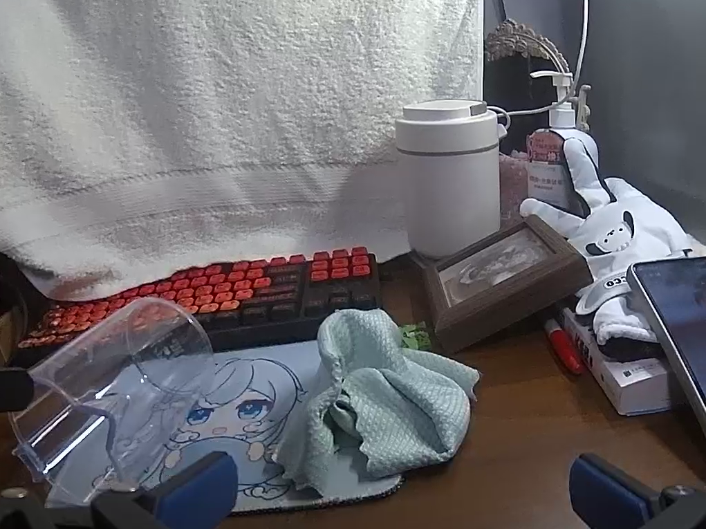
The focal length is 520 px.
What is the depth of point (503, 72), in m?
0.536
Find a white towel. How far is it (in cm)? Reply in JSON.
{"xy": [187, 75], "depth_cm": 40.8}
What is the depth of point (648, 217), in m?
0.356
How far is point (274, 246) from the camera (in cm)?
51.5
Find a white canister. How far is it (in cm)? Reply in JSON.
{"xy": [449, 162], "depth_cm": 41.6}
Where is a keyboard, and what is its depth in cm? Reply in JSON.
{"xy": [276, 299], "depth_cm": 40.9}
